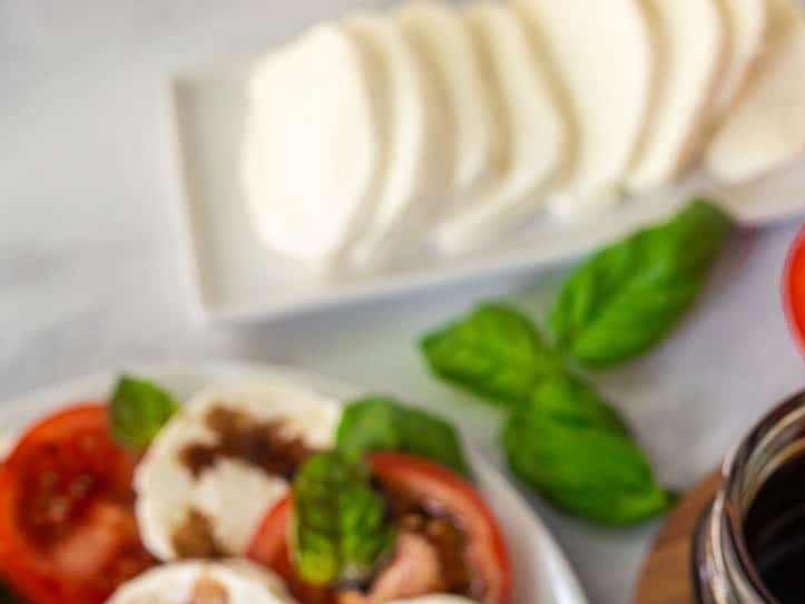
[INFO] length of the tomato slice at pixel (x=422, y=545) (inches): 2.5
[INFO] the tomato slice at pixel (x=422, y=545) depth (inches): 20.4
[INFO] the white rectangular plate at pixel (x=516, y=252) depth value (inches): 23.0
